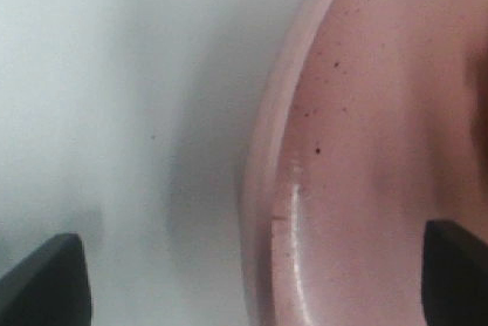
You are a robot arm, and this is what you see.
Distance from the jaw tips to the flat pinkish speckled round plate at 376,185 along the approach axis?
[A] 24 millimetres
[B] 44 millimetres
[B] 44 millimetres
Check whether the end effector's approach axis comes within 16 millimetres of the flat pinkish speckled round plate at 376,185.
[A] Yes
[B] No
[B] No
